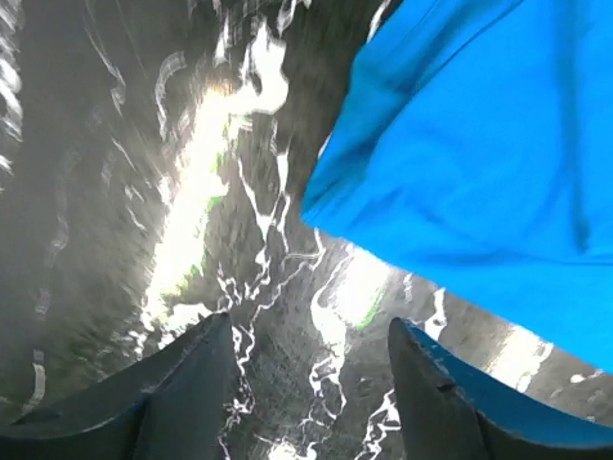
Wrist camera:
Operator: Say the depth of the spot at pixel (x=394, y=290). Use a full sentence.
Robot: The spot at pixel (x=394, y=290) is at a depth of 28.6 cm.
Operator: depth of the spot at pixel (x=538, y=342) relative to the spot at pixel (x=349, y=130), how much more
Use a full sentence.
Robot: The spot at pixel (x=538, y=342) is more remote from the camera than the spot at pixel (x=349, y=130) by 3.9 cm.
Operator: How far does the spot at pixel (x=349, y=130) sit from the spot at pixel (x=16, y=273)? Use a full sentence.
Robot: The actual distance between the spot at pixel (x=16, y=273) and the spot at pixel (x=349, y=130) is close to 20.8 cm.
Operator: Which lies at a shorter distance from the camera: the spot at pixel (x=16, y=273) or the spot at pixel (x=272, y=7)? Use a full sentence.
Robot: For the spot at pixel (x=16, y=273) versus the spot at pixel (x=272, y=7), closer to the camera is the spot at pixel (x=272, y=7).
